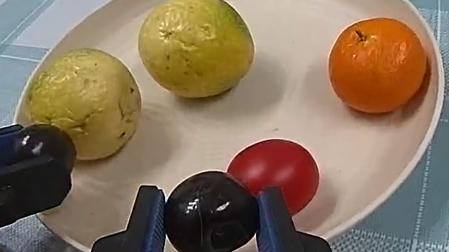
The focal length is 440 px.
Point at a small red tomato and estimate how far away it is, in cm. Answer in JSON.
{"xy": [278, 174], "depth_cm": 14.0}
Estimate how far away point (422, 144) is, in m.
0.133
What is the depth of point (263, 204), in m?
0.111
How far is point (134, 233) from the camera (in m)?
0.097
